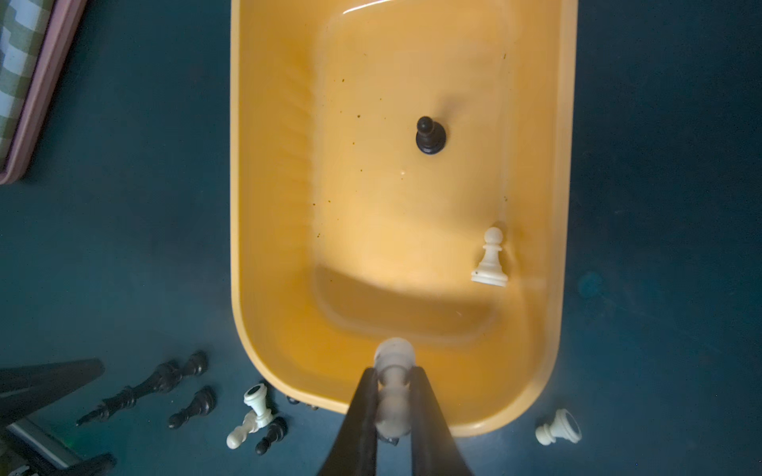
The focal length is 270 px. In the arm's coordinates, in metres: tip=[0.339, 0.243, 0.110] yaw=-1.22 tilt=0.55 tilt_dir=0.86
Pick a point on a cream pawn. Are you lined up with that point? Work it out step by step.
Cream pawn: pixel (394, 356)
Going straight down, the gripper lands at: (425, 314)
Offset right in the picture ≈ 0.003 m
Offset up in the picture ≈ 0.012 m, ignoring height (the point only appears below the landing spot because of the viewpoint)
Picture right, in the arm's axes = (cos(yaw), sin(yaw)) = (cos(-1.22), sin(-1.22)) = (0.344, -0.939)
Picture up, in the arm's axes = (-sin(yaw), cos(yaw)) = (0.939, 0.344)
Move = offset right · picture right + offset up · picture up = 0.003 · (0.344, -0.939) + 0.012 · (0.939, 0.344) = (0.012, 0.001) m
New position = tip + move = (0.339, 0.243) + (0.012, 0.001) = (0.351, 0.244) m
Length of the move = √(0.012² + 0.001²) = 0.012 m
Lined up (within 0.02 m)? 0.012 < 0.02, so yes
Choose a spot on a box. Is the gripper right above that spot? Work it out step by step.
Box: pixel (235, 206)
Going straight down, the gripper lands at: (425, 314)
Offset right in the picture ≈ -0.094 m
Offset up in the picture ≈ 0.065 m
Picture right, in the arm's axes = (cos(yaw), sin(yaw)) = (cos(-1.22), sin(-1.22)) = (0.344, -0.939)
Picture up, in the arm's axes = (-sin(yaw), cos(yaw)) = (0.939, 0.344)
Move = offset right · picture right + offset up · picture up = -0.094 · (0.344, -0.939) + 0.065 · (0.939, 0.344) = (0.029, 0.111) m
New position = tip + move = (0.339, 0.243) + (0.029, 0.111) = (0.368, 0.354) m
Length of the move = √(0.029² + 0.111²) = 0.115 m
Lined up (within 0.02 m)? 0.115 ≥ 0.02, so no
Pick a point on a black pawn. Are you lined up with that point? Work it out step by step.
Black pawn: pixel (430, 136)
Going straight down, the gripper lands at: (425, 314)
Offset right in the picture ≈ 0.005 m
Offset up in the picture ≈ 0.108 m
Picture right, in the arm's axes = (cos(yaw), sin(yaw)) = (cos(-1.22), sin(-1.22)) = (0.344, -0.939)
Picture up, in the arm's axes = (-sin(yaw), cos(yaw)) = (0.939, 0.344)
Move = offset right · picture right + offset up · picture up = 0.005 · (0.344, -0.939) + 0.108 · (0.939, 0.344) = (0.103, 0.032) m
New position = tip + move = (0.339, 0.243) + (0.103, 0.032) = (0.442, 0.275) m
Length of the move = √(0.103² + 0.032²) = 0.108 m
Lined up (within 0.02 m)? 0.108 ≥ 0.02, so no
